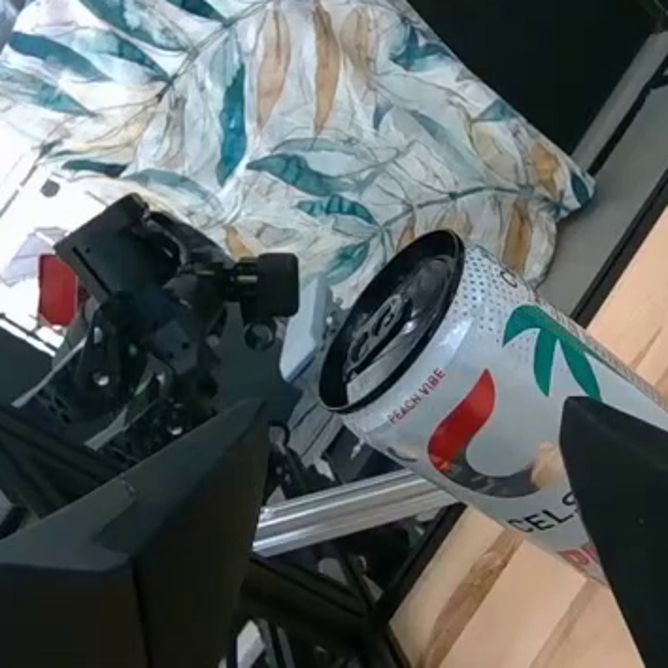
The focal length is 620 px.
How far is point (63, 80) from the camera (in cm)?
106.3
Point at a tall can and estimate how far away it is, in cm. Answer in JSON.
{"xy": [459, 363], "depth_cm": 13.2}
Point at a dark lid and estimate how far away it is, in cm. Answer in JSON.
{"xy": [384, 336], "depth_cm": 14.6}
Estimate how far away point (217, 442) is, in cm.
8.4
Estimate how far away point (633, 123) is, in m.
2.235
